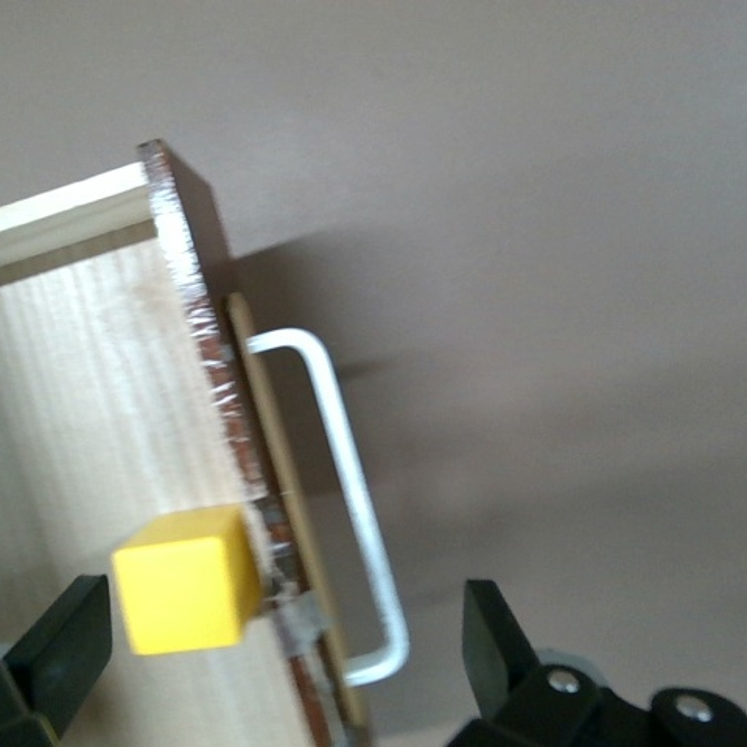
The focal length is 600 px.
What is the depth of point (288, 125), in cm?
39.8
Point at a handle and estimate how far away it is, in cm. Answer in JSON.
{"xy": [360, 514], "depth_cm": 26.9}
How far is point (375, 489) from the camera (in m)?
0.418
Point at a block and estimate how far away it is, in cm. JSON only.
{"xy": [185, 581], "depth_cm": 25.9}
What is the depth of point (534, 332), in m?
0.394
